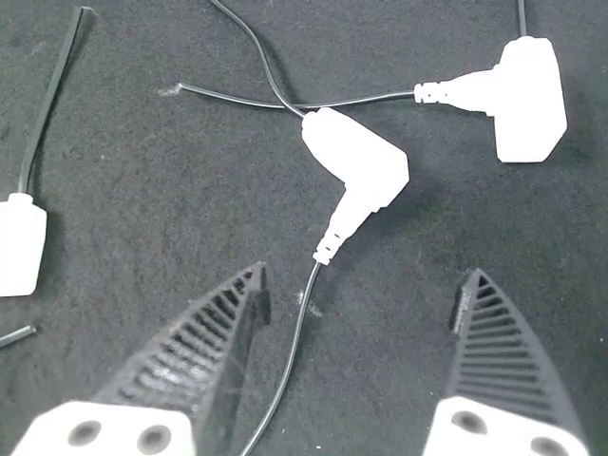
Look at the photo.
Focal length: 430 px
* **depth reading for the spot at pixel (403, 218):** 207 mm
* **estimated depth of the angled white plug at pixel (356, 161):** 197 mm
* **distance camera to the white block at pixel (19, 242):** 235 mm
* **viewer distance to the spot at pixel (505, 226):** 196 mm
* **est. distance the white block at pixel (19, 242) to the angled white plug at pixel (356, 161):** 186 mm
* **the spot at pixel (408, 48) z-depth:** 231 mm
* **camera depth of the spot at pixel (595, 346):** 176 mm
